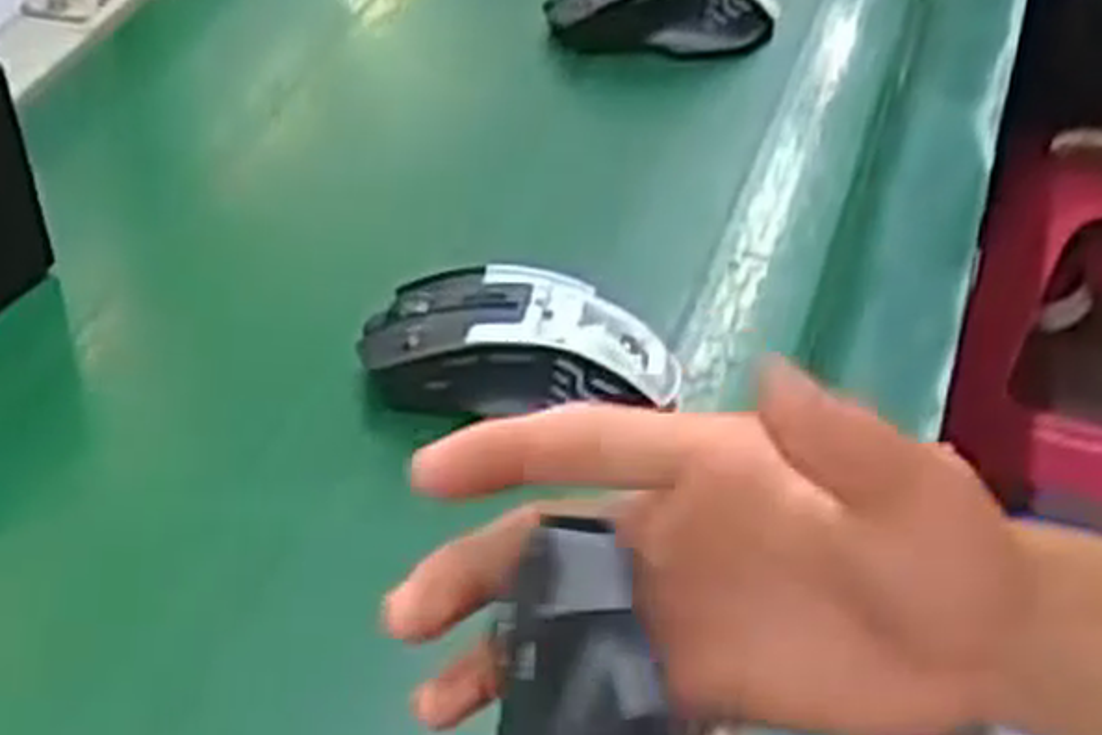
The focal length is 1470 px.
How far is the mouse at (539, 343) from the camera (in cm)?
54.5
